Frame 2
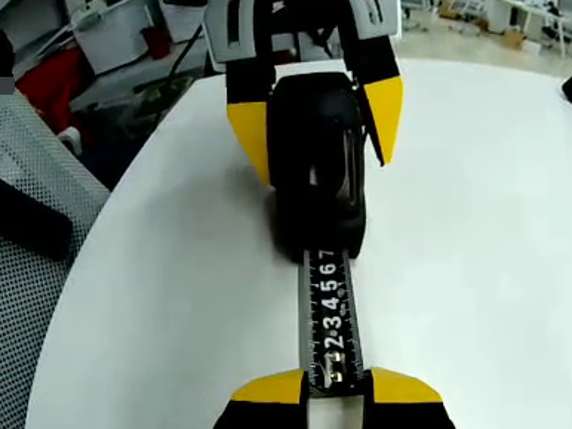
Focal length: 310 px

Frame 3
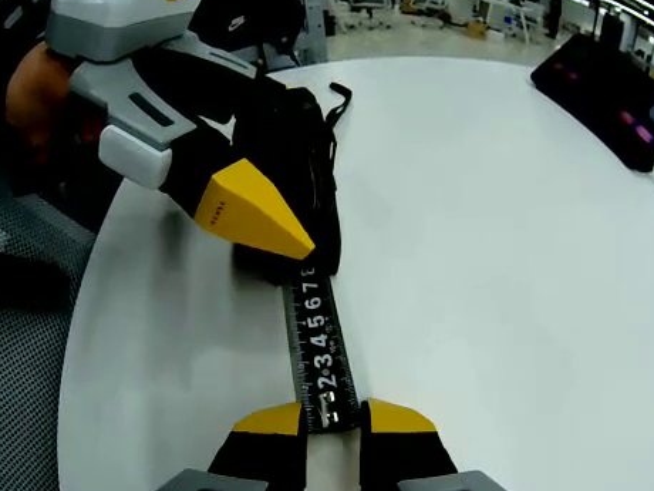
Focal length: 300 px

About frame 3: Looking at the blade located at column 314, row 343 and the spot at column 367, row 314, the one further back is the spot at column 367, row 314.
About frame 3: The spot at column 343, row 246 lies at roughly 183 mm from the camera.
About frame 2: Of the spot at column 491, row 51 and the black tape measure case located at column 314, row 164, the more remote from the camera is the spot at column 491, row 51.
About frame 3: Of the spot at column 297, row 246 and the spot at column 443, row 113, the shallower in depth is the spot at column 297, row 246.
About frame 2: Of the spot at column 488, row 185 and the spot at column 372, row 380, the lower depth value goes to the spot at column 372, row 380.
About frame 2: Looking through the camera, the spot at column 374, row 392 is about 82 mm away.
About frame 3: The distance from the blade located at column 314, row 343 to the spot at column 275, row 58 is 1042 mm.
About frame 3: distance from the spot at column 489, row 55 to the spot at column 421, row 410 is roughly 3283 mm
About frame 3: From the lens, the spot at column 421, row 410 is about 120 mm away.
